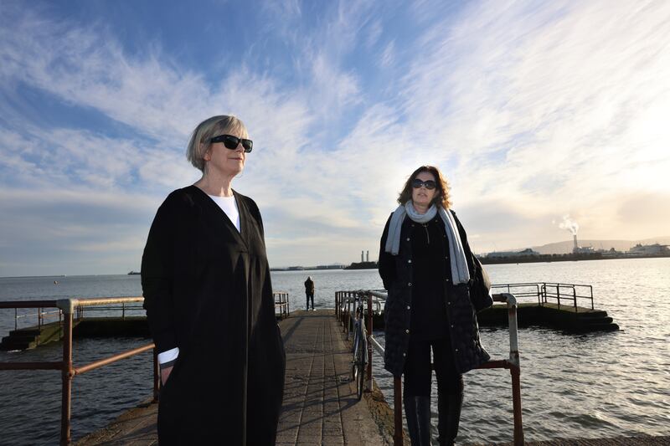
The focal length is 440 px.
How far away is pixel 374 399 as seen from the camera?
4820mm

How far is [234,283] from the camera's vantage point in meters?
1.71

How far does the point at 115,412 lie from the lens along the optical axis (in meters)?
8.51

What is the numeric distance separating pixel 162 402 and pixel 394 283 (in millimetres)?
1555

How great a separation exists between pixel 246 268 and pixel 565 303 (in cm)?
3568

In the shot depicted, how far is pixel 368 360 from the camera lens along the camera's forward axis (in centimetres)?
517

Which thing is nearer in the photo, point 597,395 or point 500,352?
point 597,395

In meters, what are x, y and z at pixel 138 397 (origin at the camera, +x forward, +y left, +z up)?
(9.61, 4.28, -3.80)

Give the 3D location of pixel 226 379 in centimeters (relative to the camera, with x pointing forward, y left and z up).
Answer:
(165, 41, -59)

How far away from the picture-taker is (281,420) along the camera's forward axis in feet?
13.5

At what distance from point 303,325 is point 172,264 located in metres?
12.9

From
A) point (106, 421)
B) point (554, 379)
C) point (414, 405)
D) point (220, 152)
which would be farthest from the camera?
point (554, 379)

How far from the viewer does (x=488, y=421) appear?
712 centimetres

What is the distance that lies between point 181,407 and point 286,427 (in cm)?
260

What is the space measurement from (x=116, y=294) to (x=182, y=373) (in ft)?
229

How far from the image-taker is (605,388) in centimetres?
912

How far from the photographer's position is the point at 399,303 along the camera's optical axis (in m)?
2.65

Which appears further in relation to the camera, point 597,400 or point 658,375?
point 658,375

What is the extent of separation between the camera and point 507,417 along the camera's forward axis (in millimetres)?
7277

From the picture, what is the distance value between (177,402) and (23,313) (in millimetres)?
44661

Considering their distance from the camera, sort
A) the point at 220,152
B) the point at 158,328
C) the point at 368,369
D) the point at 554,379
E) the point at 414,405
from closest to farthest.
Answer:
the point at 158,328 < the point at 220,152 < the point at 414,405 < the point at 368,369 < the point at 554,379

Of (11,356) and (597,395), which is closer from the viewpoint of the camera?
(597,395)

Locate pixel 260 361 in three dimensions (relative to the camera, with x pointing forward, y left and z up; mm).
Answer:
(1792, 301, -561)
